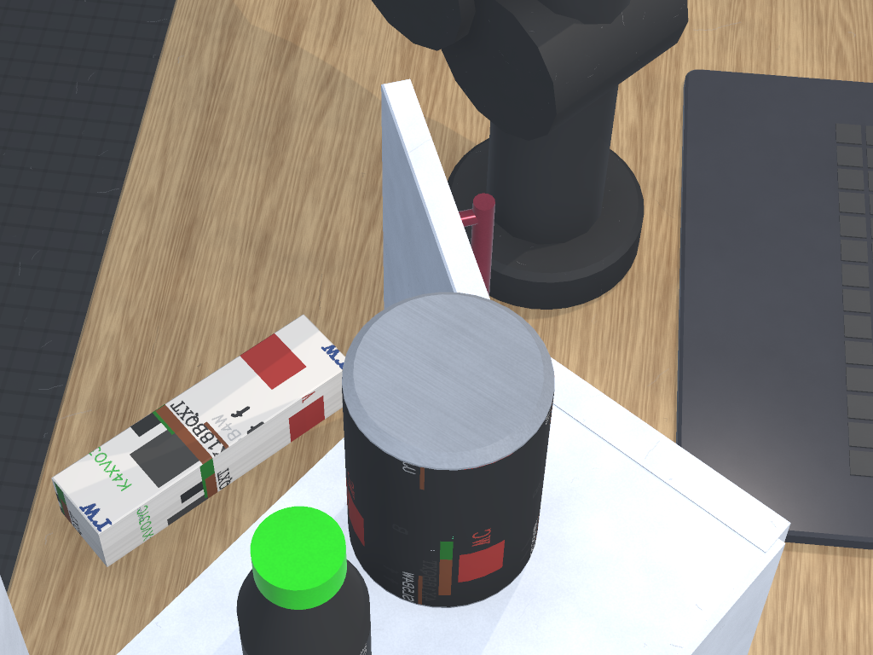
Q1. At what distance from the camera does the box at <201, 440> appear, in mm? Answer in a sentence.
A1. The z-distance from the camera to the box at <201, 440> is 1034 millimeters.

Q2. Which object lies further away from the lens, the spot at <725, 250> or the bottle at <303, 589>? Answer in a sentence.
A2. Between the spot at <725, 250> and the bottle at <303, 589>, the greater distance from the camera belongs to the spot at <725, 250>.

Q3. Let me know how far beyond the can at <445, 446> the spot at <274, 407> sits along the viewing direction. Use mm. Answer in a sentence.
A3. The depth of the spot at <274, 407> exceeds that of the can at <445, 446> by 413 millimeters.

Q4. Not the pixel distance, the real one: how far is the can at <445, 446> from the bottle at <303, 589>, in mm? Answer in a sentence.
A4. The actual distance between the can at <445, 446> and the bottle at <303, 589> is close to 79 millimeters.

